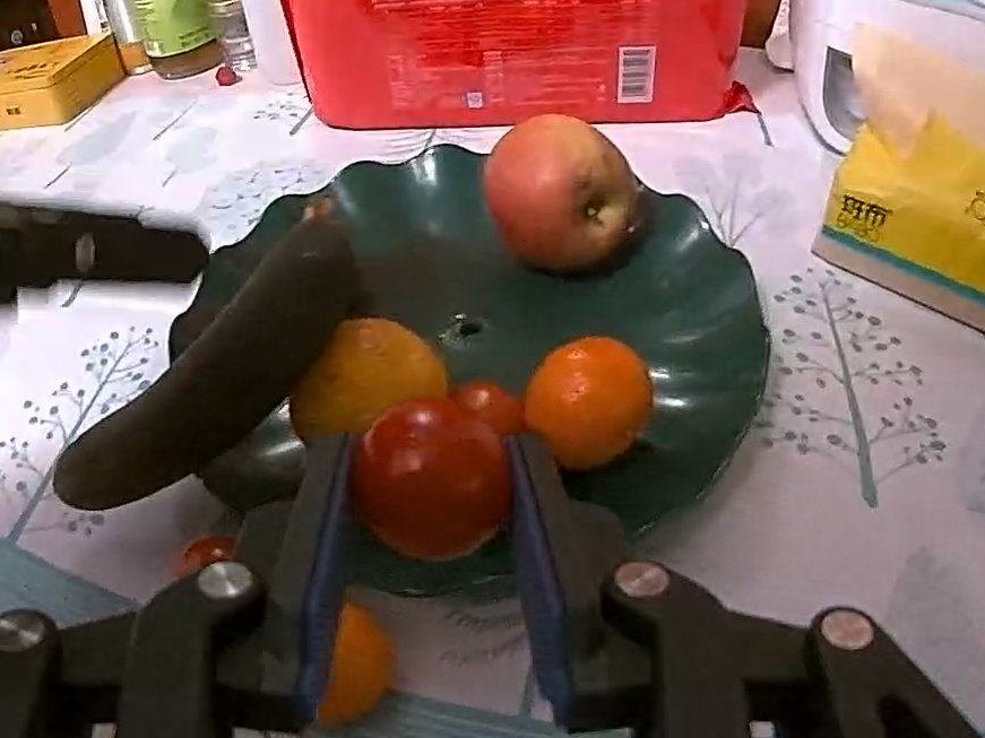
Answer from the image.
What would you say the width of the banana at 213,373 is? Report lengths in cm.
approx. 3.4 centimetres
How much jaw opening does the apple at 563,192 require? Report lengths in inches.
approx. 2.5 inches
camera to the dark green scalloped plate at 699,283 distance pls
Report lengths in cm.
approx. 28.7 centimetres
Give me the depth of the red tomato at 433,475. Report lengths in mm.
approx. 110 millimetres
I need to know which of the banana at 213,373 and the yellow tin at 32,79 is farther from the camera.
the yellow tin
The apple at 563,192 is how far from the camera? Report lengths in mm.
approx. 280 millimetres
